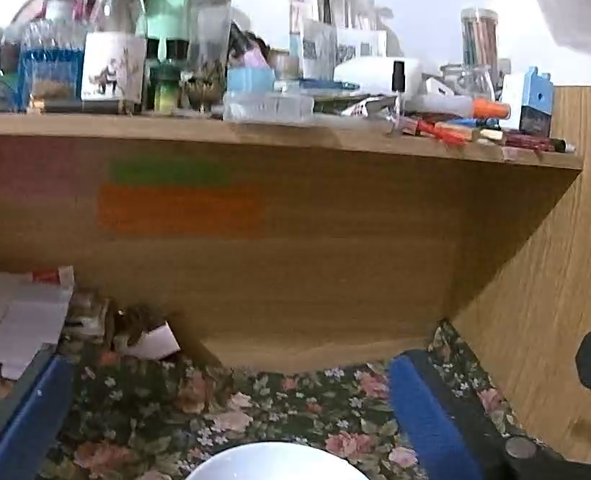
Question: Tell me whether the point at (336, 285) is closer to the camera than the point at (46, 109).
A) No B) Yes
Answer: A) No

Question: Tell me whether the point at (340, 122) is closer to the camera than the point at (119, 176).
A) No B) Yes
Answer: B) Yes

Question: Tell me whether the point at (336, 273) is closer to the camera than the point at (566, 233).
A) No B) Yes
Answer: A) No

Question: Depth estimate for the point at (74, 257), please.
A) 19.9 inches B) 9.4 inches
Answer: A) 19.9 inches

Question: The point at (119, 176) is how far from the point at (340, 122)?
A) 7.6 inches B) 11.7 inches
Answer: B) 11.7 inches

